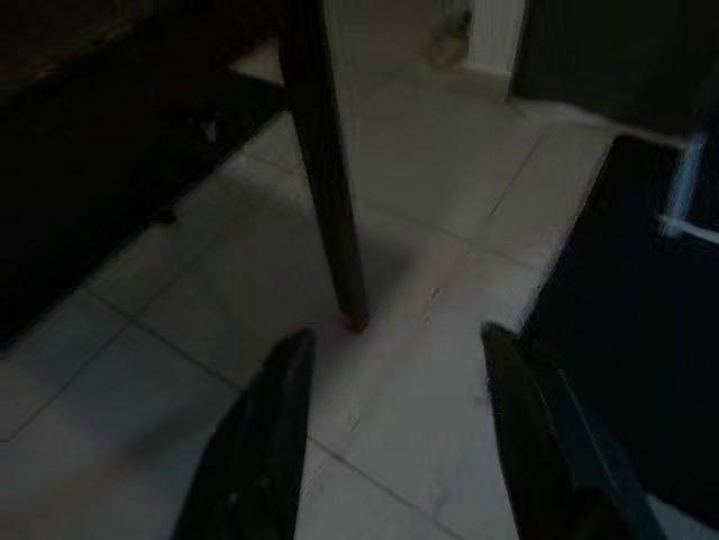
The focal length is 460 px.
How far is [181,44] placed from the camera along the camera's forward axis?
0.309m

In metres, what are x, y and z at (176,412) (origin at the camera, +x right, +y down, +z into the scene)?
(-0.339, 0.261, 0.827)

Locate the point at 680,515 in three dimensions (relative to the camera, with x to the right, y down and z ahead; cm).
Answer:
(44.6, 34.9, 64.2)

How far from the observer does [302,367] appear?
10.1cm

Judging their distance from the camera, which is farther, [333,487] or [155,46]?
[333,487]

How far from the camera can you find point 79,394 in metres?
0.863

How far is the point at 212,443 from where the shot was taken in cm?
7.9

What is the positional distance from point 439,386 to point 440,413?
4.9 centimetres

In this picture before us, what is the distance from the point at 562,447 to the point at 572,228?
0.998 metres

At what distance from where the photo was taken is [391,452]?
740mm

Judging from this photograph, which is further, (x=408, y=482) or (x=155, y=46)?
(x=408, y=482)

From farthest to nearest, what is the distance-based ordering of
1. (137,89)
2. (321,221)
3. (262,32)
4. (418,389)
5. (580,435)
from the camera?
(418,389) > (321,221) > (262,32) > (137,89) > (580,435)

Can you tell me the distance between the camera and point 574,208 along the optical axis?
39.56 inches

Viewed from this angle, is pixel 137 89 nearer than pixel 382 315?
Yes

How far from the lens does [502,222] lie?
100.2cm

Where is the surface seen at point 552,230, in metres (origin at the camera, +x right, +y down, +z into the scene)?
(0.403, -0.082, 0.975)

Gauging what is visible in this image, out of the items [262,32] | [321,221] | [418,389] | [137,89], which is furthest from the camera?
[418,389]

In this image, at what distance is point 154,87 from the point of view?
302 millimetres

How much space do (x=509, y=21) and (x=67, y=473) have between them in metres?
1.359

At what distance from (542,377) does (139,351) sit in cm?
95.3

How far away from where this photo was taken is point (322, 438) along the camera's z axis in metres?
0.767

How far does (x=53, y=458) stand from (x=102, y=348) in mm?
208

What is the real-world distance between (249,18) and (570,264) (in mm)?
781
